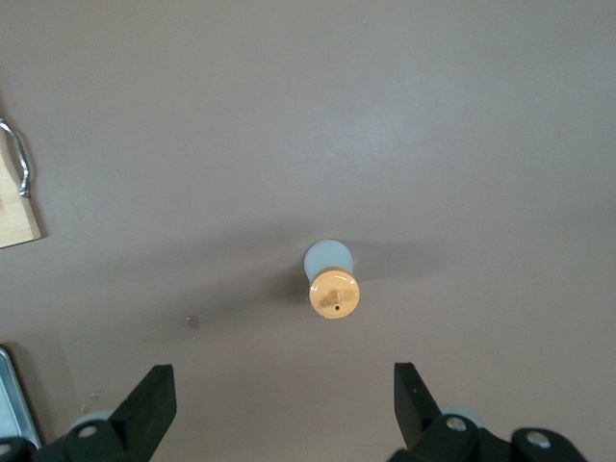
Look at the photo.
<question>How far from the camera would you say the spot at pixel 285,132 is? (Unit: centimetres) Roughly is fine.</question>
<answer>53 centimetres</answer>
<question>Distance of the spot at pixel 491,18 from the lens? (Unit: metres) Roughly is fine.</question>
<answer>0.50 metres</answer>
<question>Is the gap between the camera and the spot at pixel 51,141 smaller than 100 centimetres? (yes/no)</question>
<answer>yes</answer>
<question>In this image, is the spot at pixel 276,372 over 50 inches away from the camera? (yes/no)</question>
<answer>no</answer>
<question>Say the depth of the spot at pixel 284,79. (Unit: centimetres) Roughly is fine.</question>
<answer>52 centimetres</answer>
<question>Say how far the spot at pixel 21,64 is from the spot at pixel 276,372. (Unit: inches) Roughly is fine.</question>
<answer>23 inches</answer>
